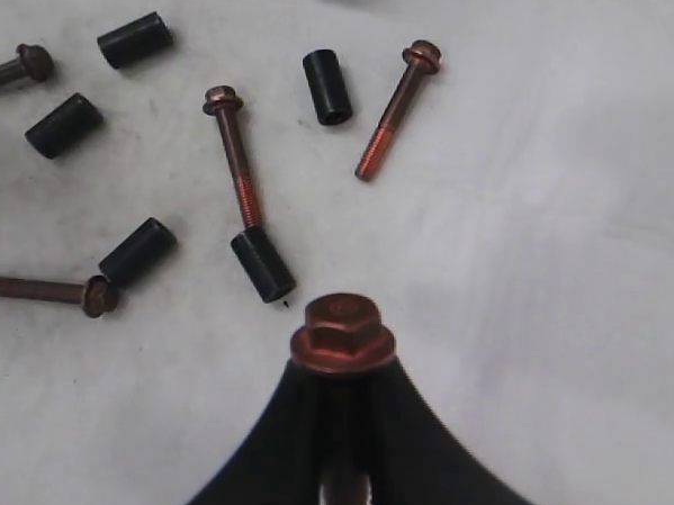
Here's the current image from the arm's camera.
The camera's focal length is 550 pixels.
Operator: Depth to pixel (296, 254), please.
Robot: I'd say 0.276 metres.
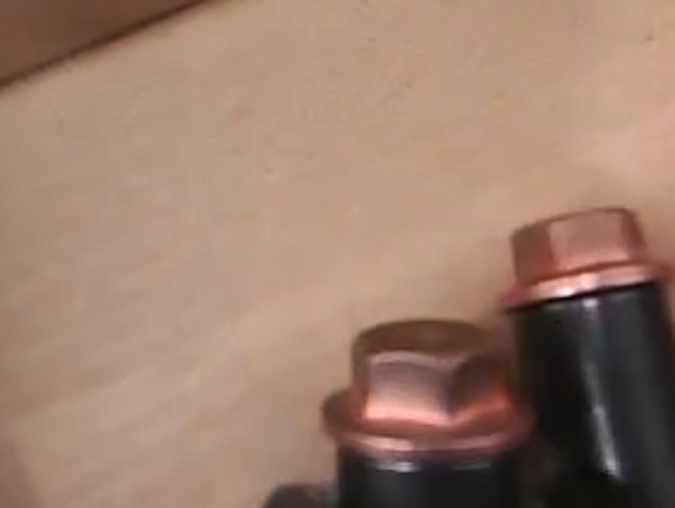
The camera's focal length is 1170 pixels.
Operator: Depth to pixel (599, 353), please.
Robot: I'd say 0.118 metres.
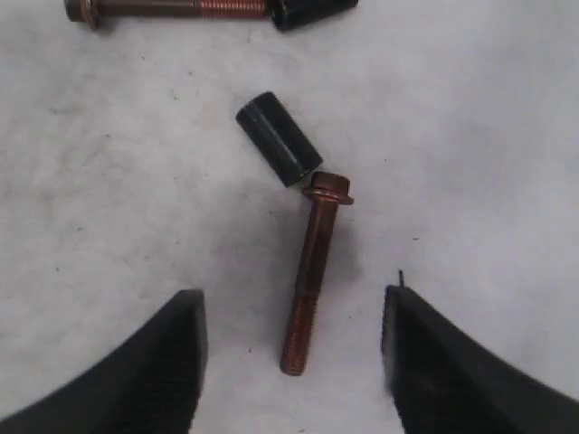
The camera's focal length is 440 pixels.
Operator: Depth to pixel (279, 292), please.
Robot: I'd say 0.168 metres.
